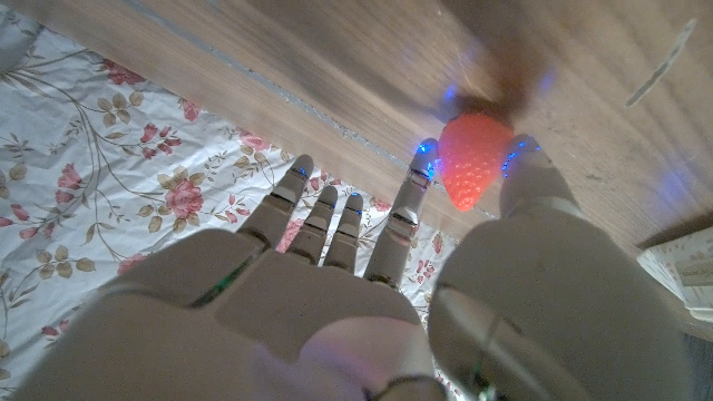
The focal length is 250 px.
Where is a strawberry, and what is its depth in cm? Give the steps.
Position in the image: (476, 137)
Opposite edges: (439, 145), (497, 174)
Size in pixels = sqrt((497 - 439)^2 + (174 - 145)^2) = 65 px
Physical size: about 3.2 cm
Distance from the camera = focal length * physical size / size in pixels = 250 * 3.2 / 65 = 12.3 cm
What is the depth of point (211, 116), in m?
0.429
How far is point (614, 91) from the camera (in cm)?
9.8
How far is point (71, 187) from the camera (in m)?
0.373
